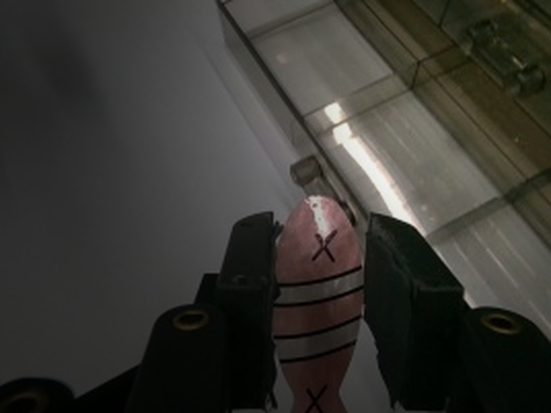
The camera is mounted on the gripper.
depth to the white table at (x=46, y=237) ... 19.4 cm
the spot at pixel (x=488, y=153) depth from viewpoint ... 19.9 cm
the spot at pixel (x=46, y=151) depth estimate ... 21.6 cm
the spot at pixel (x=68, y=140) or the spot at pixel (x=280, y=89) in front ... the spot at pixel (x=280, y=89)
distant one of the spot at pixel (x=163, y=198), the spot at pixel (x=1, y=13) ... the spot at pixel (x=1, y=13)
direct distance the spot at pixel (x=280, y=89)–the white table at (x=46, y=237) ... 12.0 cm
